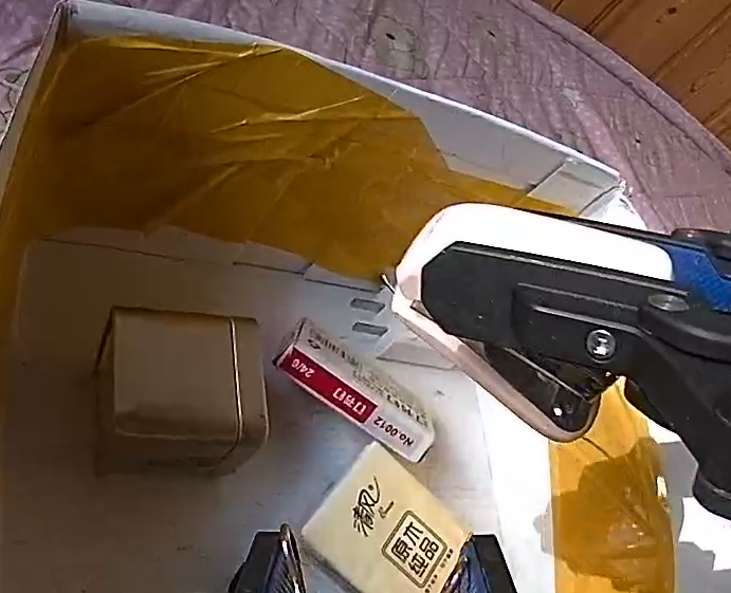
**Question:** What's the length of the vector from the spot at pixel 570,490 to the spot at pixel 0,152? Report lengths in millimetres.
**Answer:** approx. 246 millimetres

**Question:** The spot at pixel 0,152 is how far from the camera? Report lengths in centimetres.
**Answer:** approx. 13.7 centimetres

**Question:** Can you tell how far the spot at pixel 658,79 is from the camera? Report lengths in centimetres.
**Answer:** approx. 65.9 centimetres

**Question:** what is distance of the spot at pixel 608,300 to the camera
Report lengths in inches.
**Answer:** approx. 4.2 inches

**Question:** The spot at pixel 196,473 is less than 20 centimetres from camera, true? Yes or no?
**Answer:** no

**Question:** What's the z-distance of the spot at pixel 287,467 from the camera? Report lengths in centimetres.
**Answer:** approx. 25.6 centimetres

